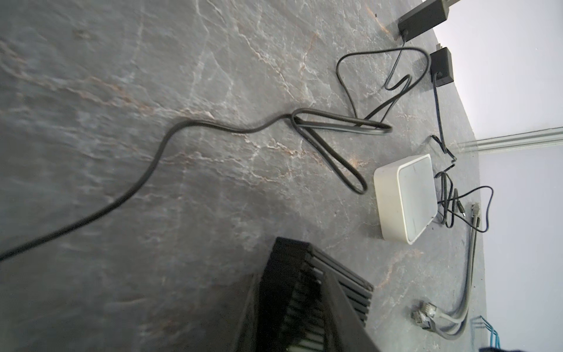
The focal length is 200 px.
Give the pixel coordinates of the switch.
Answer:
[344,277]

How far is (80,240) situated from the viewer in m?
0.07

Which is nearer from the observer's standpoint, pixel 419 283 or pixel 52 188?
pixel 52 188

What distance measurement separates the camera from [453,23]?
0.40 meters

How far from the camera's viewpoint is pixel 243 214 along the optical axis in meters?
0.10

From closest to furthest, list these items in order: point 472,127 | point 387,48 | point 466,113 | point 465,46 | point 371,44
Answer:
1. point 371,44
2. point 387,48
3. point 465,46
4. point 466,113
5. point 472,127

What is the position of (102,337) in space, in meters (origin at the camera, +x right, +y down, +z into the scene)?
(-0.062, 0.052, 0.067)

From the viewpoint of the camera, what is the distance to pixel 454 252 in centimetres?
35.9

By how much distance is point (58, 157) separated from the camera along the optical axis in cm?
6.4

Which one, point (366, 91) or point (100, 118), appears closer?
point (100, 118)

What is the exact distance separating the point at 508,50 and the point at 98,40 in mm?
682

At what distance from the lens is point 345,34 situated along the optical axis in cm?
18.1

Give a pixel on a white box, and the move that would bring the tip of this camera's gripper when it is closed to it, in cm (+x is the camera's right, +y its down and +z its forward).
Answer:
[405, 198], offset (11.2, -2.9, 8.9)

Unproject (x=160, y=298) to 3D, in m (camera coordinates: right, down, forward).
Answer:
(-0.049, 0.047, 0.078)

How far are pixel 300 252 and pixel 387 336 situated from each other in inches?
6.58

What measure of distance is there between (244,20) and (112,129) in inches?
3.46

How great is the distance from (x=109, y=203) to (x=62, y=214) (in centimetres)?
1.2

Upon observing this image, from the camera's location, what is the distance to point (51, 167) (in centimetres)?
6.3

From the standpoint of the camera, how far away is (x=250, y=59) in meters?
0.11
